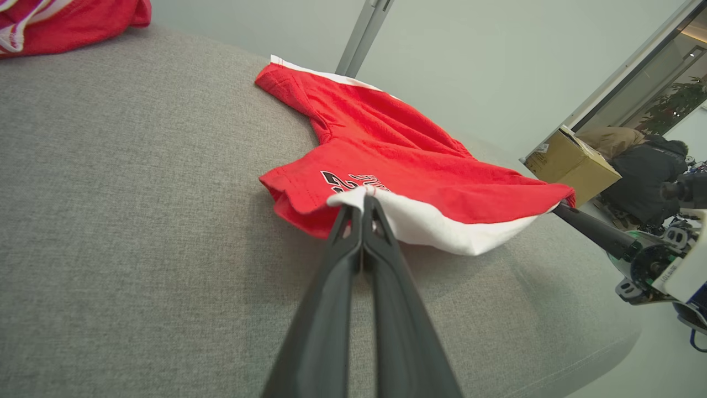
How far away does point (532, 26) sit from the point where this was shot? 765 millimeters, roughly.
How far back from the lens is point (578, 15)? Estimated at 763 millimeters.
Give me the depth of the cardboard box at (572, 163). About 1076 millimeters.
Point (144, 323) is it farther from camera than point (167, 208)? nope
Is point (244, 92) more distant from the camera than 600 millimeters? nope
